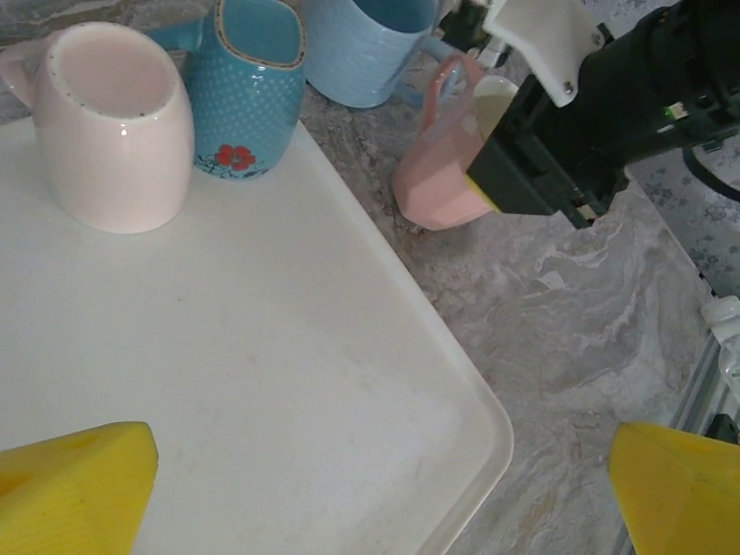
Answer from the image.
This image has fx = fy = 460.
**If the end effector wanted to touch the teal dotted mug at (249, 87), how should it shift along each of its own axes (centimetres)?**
The fingertips will meet the teal dotted mug at (249, 87) after a gripper-frame move of 7.4 cm to the left, 5.9 cm up and 20.2 cm forward.

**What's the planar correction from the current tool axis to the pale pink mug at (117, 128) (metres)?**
The in-plane displacement from the gripper axis to the pale pink mug at (117, 128) amounts to 0.119 m to the left and 0.045 m up.

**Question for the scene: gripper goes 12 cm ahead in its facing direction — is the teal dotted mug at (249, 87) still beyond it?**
Yes.

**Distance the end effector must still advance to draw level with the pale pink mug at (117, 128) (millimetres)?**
About 141 mm, forward only.

